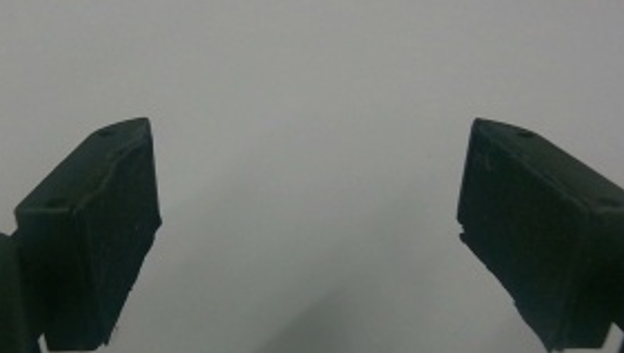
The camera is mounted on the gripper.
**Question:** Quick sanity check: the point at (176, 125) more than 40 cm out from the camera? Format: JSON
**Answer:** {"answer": false}

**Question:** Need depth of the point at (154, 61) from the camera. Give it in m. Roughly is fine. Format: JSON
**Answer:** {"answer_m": 0.20}

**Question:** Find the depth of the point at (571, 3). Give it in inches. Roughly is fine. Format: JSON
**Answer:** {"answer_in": 9}

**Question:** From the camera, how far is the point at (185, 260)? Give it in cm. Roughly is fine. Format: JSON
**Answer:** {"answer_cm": 15}

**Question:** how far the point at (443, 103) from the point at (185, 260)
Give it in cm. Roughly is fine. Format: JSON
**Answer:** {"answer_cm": 11}

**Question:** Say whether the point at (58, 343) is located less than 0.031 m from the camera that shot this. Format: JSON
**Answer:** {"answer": false}

